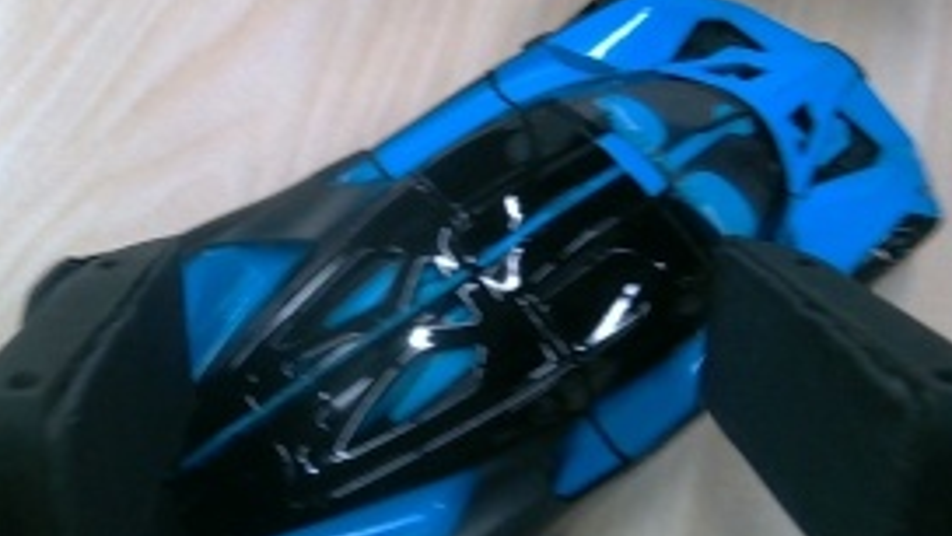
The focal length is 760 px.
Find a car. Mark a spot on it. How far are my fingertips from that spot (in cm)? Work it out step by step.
Where the fingertips would meet: pixel (439, 288), depth ≈ 11.4 cm
Car: pixel (439, 313), depth ≈ 8.8 cm
Forward = object depth - fingertip depth = 8.8 - 11.4 = -2.6 cm
Right of the fingertips ≈ -0.2 cm
Down from the fingertips ≈ 0.1 cm
Straight-line distance = √(forward² + right² + down²) = √((-2.6)² + (-0.2)² + 0.1²) = 2.6 cm
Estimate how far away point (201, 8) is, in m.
0.17
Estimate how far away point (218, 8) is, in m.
0.17
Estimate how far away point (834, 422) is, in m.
0.07
